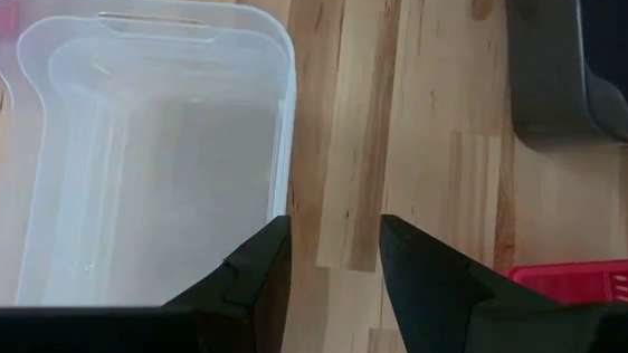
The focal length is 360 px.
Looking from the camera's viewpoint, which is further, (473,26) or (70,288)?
(473,26)

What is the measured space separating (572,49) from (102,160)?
1.064ft

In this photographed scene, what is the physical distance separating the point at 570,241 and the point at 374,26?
22.3cm

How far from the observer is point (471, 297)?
6.1cm

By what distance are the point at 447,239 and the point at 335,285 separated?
90 millimetres

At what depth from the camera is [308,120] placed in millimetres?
276

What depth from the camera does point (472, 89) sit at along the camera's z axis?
0.283m

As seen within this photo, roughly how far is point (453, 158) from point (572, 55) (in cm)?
9.8

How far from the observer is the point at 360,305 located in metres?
0.267

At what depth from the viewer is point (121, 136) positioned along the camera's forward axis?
270mm

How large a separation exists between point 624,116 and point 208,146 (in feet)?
0.859

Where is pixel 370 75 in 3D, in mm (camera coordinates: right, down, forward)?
(44, -79, 281)

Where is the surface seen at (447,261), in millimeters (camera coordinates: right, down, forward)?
(27, 18, 75)

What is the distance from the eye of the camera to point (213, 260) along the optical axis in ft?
0.870

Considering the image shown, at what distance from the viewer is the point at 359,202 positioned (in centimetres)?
27.3

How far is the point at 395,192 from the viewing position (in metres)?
0.274

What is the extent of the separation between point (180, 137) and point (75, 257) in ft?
0.382

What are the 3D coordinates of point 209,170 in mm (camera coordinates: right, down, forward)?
(-79, -5, 270)

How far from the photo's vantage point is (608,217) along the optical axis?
279 millimetres
